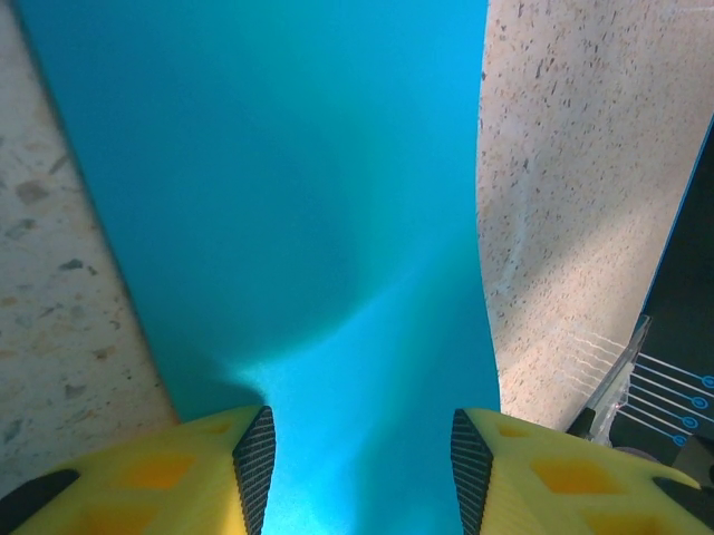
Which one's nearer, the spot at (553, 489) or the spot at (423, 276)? The spot at (553, 489)
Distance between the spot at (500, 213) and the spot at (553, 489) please 112 millimetres
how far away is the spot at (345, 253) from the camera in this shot 105 millimetres
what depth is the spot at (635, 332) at 565 millimetres
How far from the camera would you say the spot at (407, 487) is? 169 millimetres
